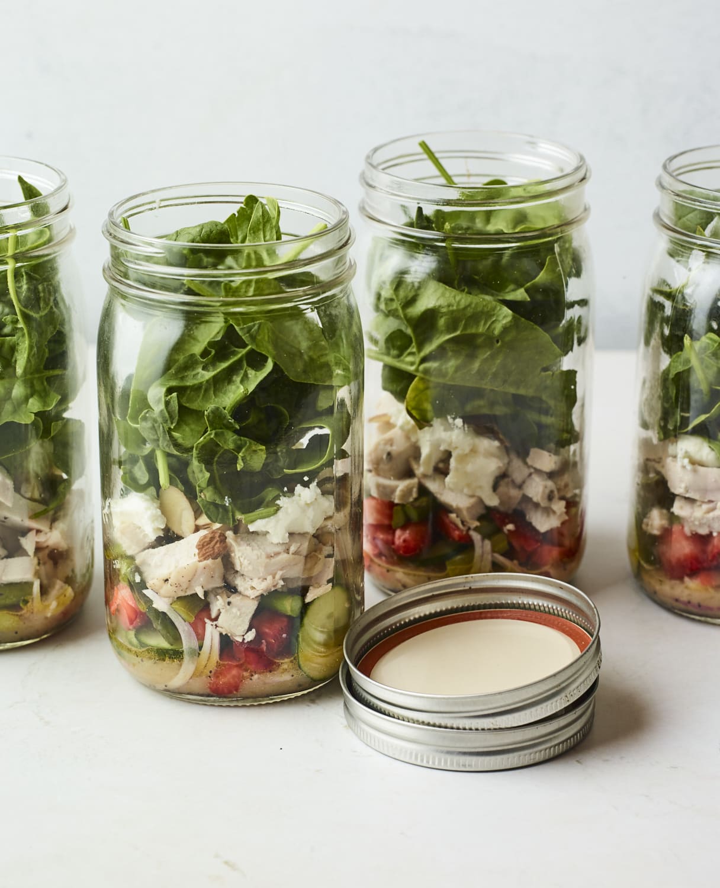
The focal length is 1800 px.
**So how far is the sliced red onion at [184, 637] from the metal canning lid at [465, 602] in cm? Roughly is fine. Format: JSON**
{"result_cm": 11}

**The cucumber slice at [326, 621] is how far from the camera in cm? Roughly is fine. Format: JSON**
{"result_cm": 64}

**Depth of the metal canning lid at [465, 602] from the viewer in cm? Roughly is fine. Format: JSON**
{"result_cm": 66}

**I want to know how far the glass mason jar at [229, 438] is from the camera. I need it in cm. Roughly is fine. Format: JSON**
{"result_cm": 60}

